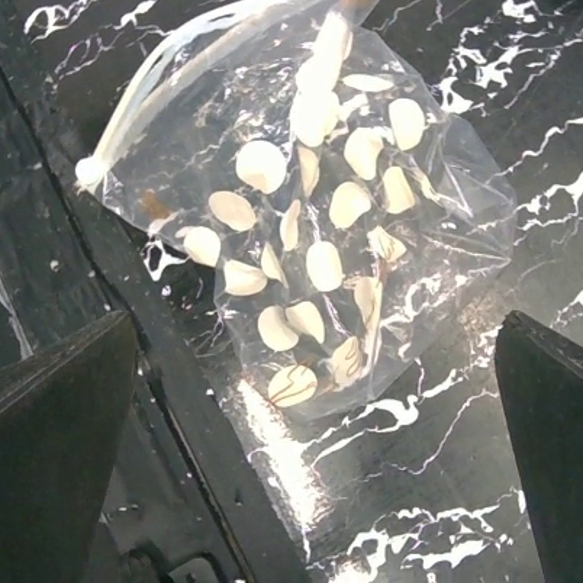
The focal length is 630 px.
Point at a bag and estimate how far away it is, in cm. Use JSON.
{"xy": [284, 155], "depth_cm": 33.4}
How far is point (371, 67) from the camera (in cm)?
36.6
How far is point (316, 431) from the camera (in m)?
0.399
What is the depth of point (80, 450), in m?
0.113
